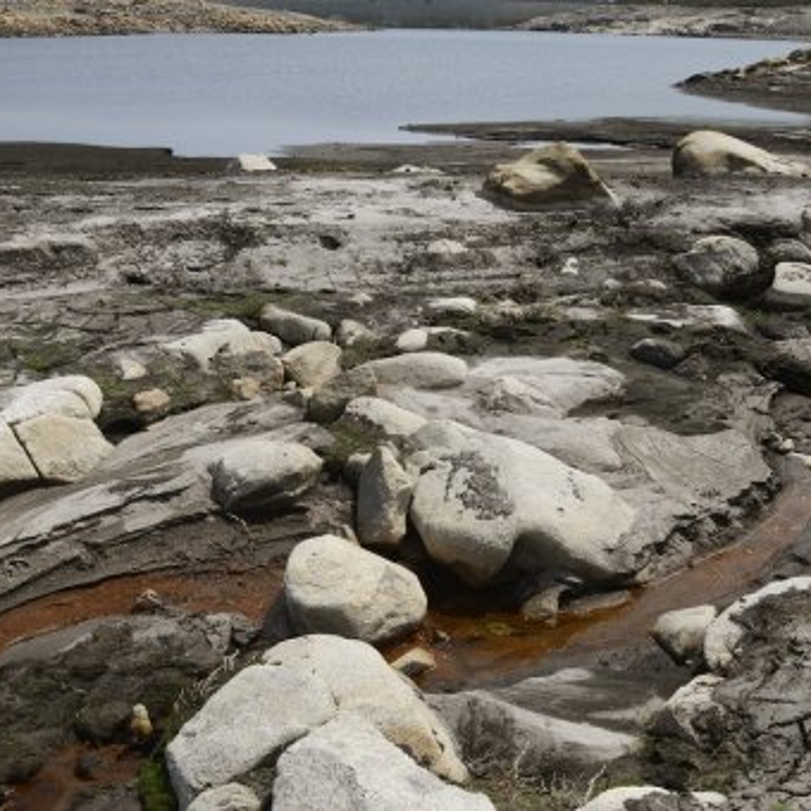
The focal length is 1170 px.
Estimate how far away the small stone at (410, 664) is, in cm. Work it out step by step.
Edges: (397, 671), (432, 653)
Physical size ≈ 24.4 cm
Size in pixels = √((432 - 397)² + (671 - 653)²) = 39 px
Distance from the camera = focal length · physical size / size in pixels = 1170 · 24.4 / 39 = 732.0 cm
